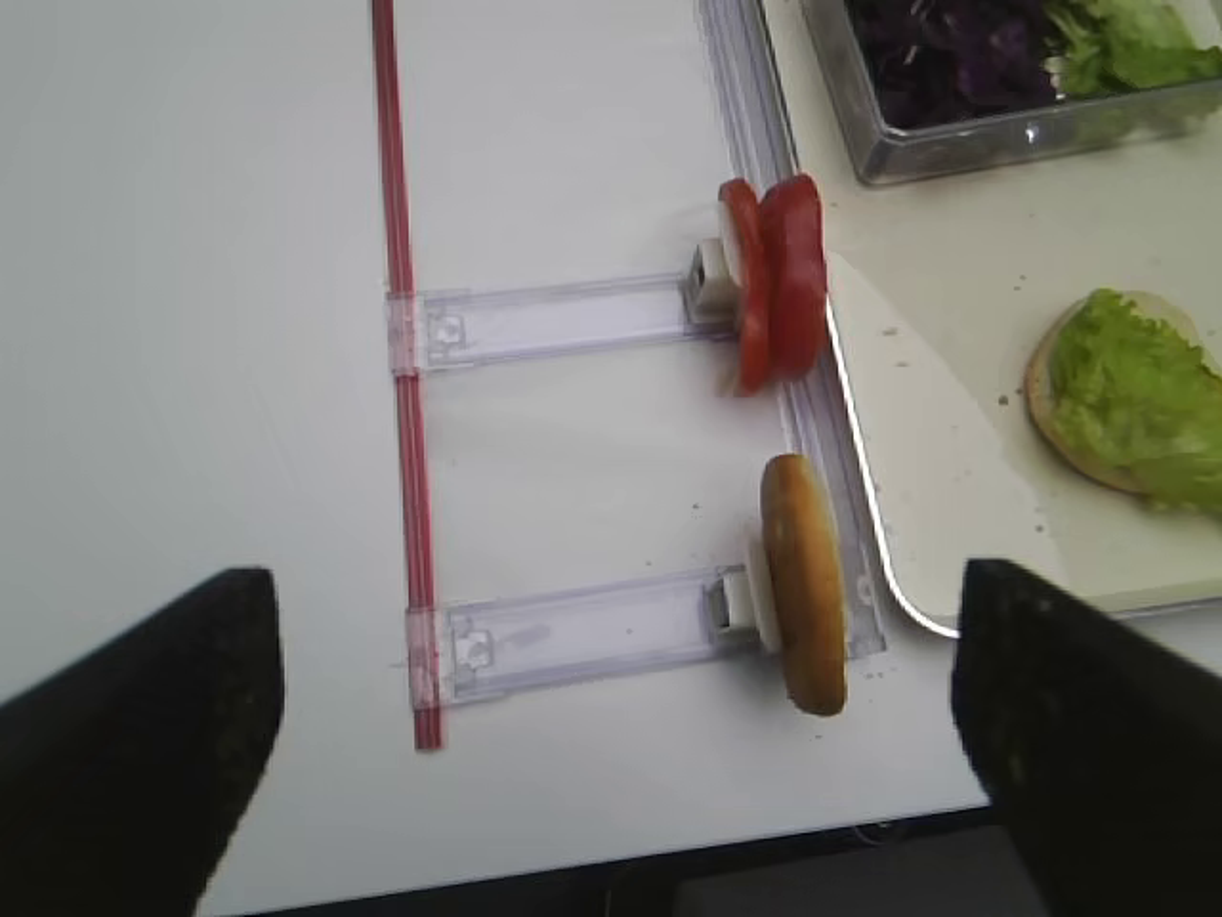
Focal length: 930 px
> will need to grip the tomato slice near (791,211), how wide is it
About 20 mm across.
